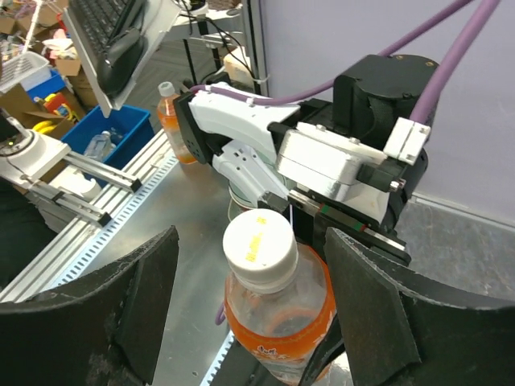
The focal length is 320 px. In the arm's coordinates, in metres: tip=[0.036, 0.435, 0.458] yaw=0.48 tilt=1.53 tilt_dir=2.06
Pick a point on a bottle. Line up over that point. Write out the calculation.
Bottle: pixel (279, 297)
Spot straight below the gripper: (252, 237)
Gap right in the image ≈ 0.012 m
Gap up in the image ≈ -0.024 m
Image right, in the arm's axes = (cos(yaw), sin(yaw)) = (cos(0.48), sin(0.48)) = (0.887, 0.462)
Image up, in the arm's axes = (-sin(yaw), cos(yaw)) = (-0.462, 0.887)
Move = gap right × image right + gap up × image up = 0.012 × (0.887, 0.462) + (-0.024) × (-0.462, 0.887) = (0.022, -0.016) m
New position = tip + move = (0.036, 0.435) + (0.022, -0.016) = (0.058, 0.419) m
Distance to move = √(0.022² + (-0.016)²) = 0.027 m
Lined up already (within 0.02 m)? 0.027 ≥ 0.02, so no
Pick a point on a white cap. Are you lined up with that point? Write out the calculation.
White cap: pixel (260, 244)
Spot straight below the gripper: (252, 237)
Gap right in the image ≈ 0.005 m
Gap up in the image ≈ -0.014 m
Image right, in the arm's axes = (cos(yaw), sin(yaw)) = (cos(0.48), sin(0.48)) = (0.887, 0.462)
Image up, in the arm's axes = (-sin(yaw), cos(yaw)) = (-0.462, 0.887)
Move = gap right × image right + gap up × image up = 0.005 × (0.887, 0.462) + (-0.014) × (-0.462, 0.887) = (0.011, -0.010) m
New position = tip + move = (0.036, 0.435) + (0.011, -0.010) = (0.047, 0.425) m
Distance to move = √(0.011² + (-0.010)²) = 0.015 m
Lined up (within 0.02 m)? 0.015 < 0.02, so yes
